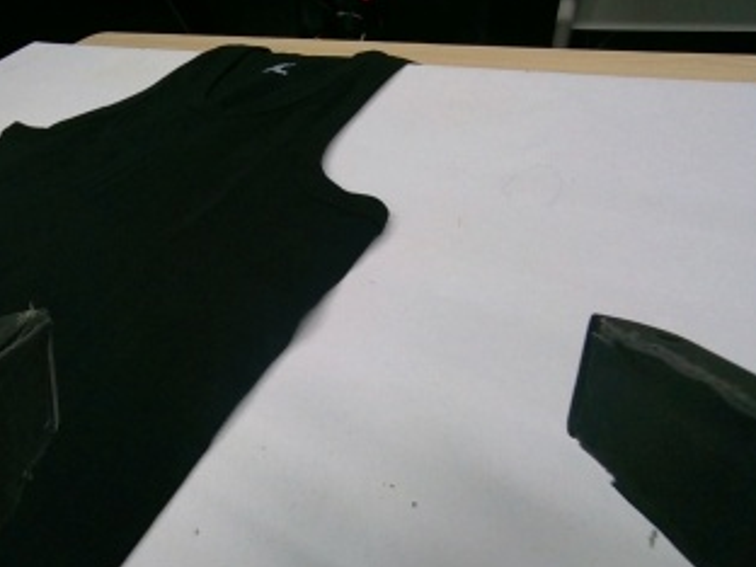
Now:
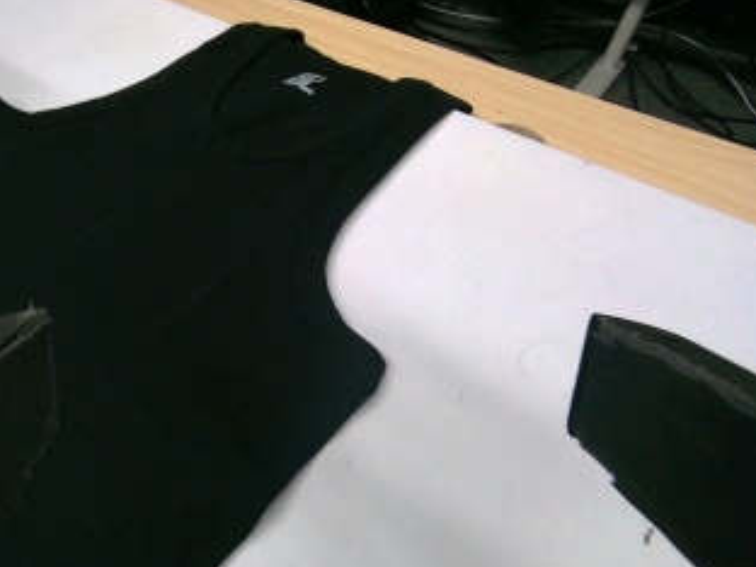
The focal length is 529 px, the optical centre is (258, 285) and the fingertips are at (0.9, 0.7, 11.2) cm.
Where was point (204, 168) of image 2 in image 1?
[204, 129]
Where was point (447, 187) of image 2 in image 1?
[413, 106]
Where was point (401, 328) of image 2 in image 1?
[394, 189]
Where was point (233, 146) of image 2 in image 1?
[227, 111]
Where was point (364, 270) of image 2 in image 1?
[354, 164]
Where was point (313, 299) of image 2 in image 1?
[314, 183]
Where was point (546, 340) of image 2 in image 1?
[522, 176]
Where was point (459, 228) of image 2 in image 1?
[429, 127]
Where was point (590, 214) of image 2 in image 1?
[539, 99]
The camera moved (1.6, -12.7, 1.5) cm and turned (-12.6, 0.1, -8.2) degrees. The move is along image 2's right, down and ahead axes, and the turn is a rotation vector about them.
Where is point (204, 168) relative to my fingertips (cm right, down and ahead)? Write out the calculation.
Same point in image 1: (204, 129)
Lens distortion: small
With the camera's turn undone = (204, 129) rotated by (12.6, -0.1, 8.2) degrees = (232, -15)
Shift in y = -15 - 168 = -183 px
Pixels from centre = -15 - 285 = -300 px
Depth = (focal length · move down - pixels from centre · move ahead) / shift = (529 · (-12.7) - (-300) · 1.5) / (-183) = (-6718.3 - (-450)) / (-183) = -6268.3 / (-183) = 34.3 cm
Right of the camera = (x - centre x) · depth / focal length = (204 - 258) · 34.3 / 529 = -3.5 cm
Down from the camera = (y - centre y) · depth / focal length = (168 - 285) · 34.3 / 529 = -7.6 cm
Offset = (right, down, depth) - fingertips = (-3.5, -7.6, 34.3) - (0.9, 0.7, 11.2) = (-4.4, -8.3, 23.1) cm
Between the fingers? no
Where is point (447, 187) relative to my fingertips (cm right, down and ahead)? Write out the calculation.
Same point in image 1: (413, 106)
Lens distortion: small
With the camera's turn undone = (413, 106) rotated by (12.6, -0.1, 8.2) degrees = (463, -8)
Shift in y = -8 - 187 = -195 px
Pixels from centre = -8 - 285 = -293 px
Depth = (focal length · move down - pixels from centre · move ahead) / shift = (529 · (-12.7) - (-293) · 1.5) / (-195) = (-6718.3 - (-439.5)) / (-195) = -6278.8 / (-195) = 32.2 cm
Right of the camera = (x - centre x) · depth / focal length = (447 - 258) · 32.2 / 529 = 11.5 cm
Down from the camera = (y - centre y) · depth / focal length = (187 - 285) · 32.2 / 529 = -6.0 cm
Offset = (right, down, depth) - fingertips = (11.5, -6.0, 32.2) - (0.9, 0.7, 11.2) = (10.6, -6.7, 21.0) cm
Between the fingers? no
